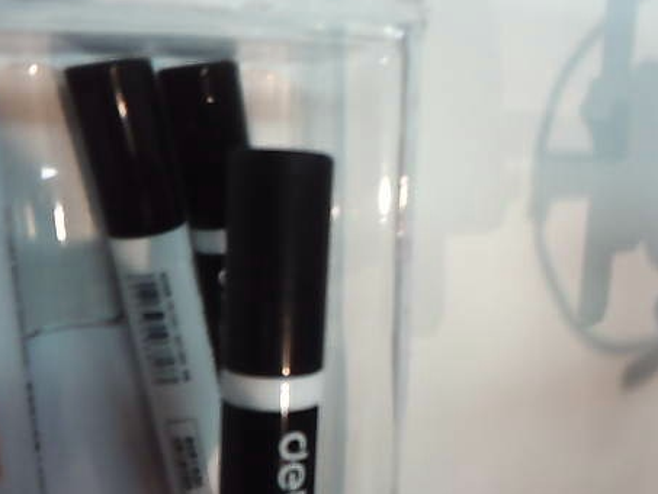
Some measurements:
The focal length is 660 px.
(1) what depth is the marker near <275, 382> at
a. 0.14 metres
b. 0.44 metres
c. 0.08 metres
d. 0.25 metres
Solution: c.
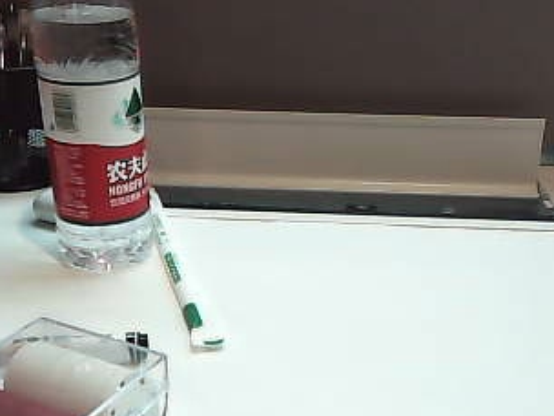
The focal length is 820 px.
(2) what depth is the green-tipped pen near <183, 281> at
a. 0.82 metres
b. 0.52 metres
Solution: b.
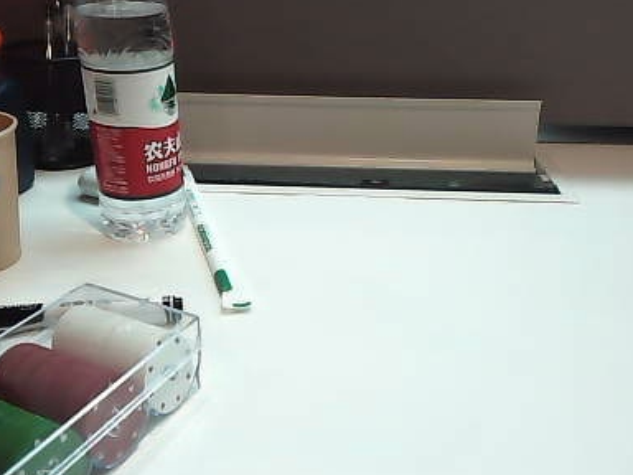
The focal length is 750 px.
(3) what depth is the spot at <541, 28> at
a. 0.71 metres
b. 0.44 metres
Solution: a.
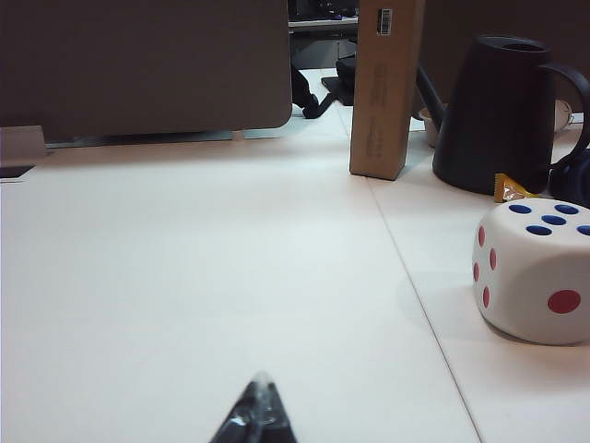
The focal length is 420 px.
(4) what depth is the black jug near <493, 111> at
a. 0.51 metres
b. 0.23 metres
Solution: a.
